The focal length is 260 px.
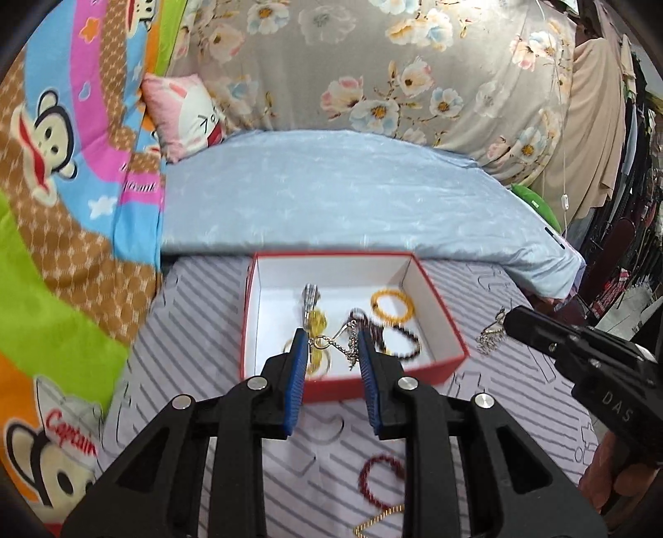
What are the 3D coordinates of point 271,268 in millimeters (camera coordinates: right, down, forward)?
(-83, -1, 345)

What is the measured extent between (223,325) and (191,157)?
0.698 metres

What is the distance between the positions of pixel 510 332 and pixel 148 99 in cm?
100.5

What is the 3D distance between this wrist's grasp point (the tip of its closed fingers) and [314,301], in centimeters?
20.3

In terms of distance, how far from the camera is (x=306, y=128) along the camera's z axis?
1005 mm

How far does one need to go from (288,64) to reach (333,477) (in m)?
1.182

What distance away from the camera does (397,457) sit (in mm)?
200

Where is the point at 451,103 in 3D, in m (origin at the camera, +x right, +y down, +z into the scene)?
(0.548, -0.761, 0.895)

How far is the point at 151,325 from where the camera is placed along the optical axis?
10.96 inches

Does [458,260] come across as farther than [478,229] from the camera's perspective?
No

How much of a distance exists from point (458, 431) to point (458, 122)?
130.1 centimetres

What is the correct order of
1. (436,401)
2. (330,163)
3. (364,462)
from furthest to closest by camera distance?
(330,163) → (364,462) → (436,401)

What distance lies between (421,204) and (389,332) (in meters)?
0.389

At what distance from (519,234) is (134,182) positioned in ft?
3.289

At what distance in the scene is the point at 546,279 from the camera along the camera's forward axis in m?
0.499

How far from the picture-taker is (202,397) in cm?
22.5

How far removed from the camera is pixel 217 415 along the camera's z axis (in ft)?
0.208

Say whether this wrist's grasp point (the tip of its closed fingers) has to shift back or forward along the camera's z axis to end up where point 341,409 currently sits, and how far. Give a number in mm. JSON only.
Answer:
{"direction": "forward", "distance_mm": 110}

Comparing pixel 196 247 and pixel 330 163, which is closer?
pixel 196 247

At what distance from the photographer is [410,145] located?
100.7cm

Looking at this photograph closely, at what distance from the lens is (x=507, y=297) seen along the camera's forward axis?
40.2cm

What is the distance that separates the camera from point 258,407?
0.226 feet

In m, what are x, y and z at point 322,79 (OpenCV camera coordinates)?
(-0.039, -0.774, 0.831)

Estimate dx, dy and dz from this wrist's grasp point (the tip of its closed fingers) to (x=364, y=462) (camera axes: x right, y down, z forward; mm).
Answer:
(32, 156, 66)

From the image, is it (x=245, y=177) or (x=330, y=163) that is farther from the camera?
(x=330, y=163)

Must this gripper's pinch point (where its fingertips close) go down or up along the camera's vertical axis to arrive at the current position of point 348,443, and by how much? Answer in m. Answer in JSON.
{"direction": "down", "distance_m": 0.140}

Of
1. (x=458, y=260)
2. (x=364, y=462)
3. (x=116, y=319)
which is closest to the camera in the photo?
(x=364, y=462)
